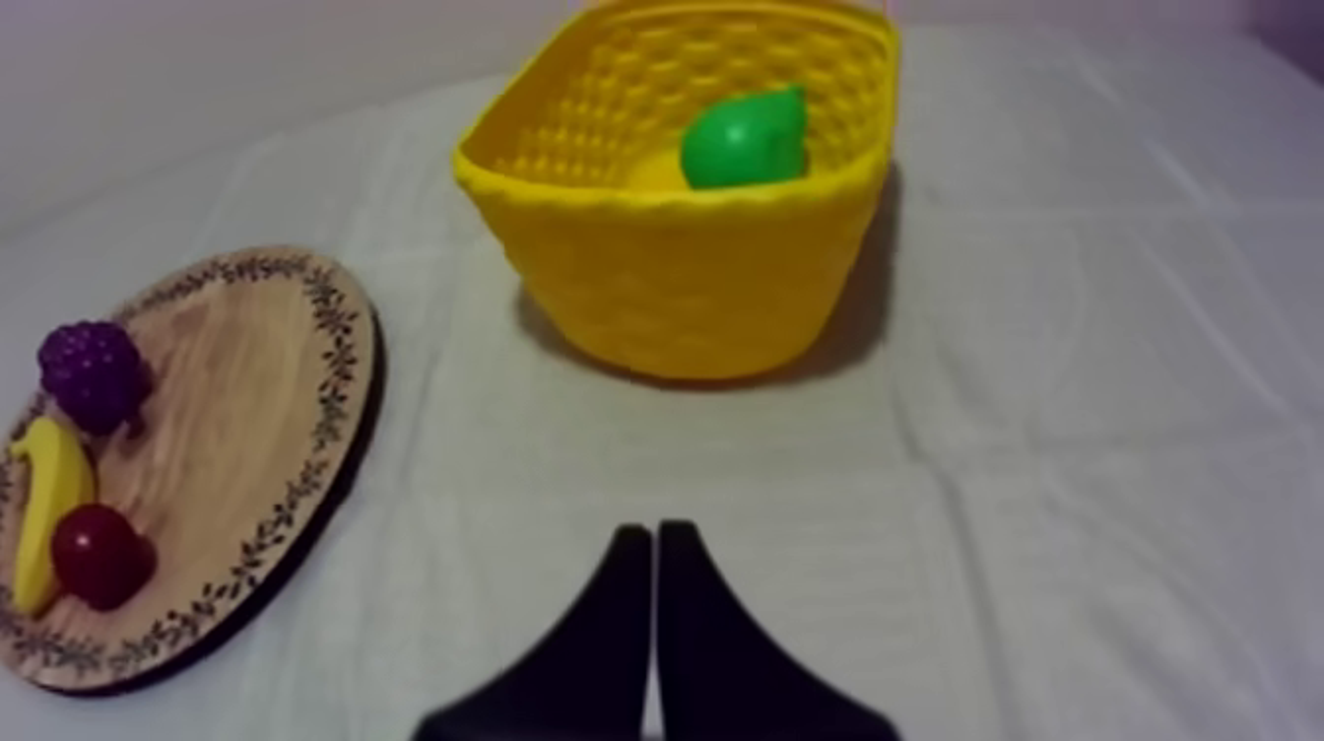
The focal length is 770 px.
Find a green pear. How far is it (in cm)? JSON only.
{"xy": [745, 140], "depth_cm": 38.2}
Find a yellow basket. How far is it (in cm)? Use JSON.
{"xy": [670, 276], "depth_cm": 28.7}
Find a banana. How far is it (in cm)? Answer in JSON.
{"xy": [44, 511], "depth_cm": 28.5}
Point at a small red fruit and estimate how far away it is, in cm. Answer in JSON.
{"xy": [101, 554], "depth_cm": 26.7}
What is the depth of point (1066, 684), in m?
0.230
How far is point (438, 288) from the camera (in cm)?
41.3
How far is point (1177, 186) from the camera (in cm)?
41.4
